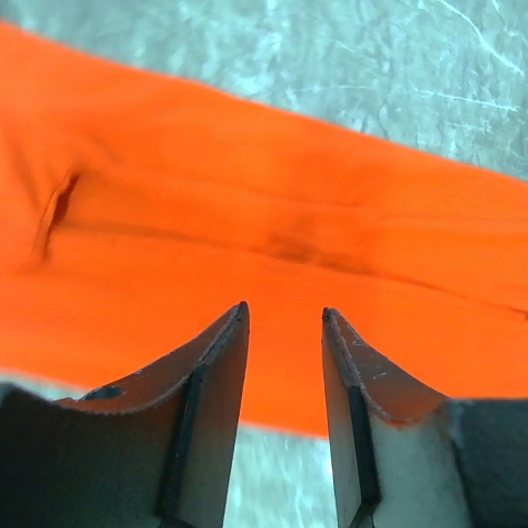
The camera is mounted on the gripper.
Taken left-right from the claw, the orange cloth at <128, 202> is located 11.3 centimetres left.
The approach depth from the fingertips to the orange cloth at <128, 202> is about 13.5 centimetres.
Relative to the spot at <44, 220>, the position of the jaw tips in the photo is lower.
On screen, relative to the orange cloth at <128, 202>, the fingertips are lower.
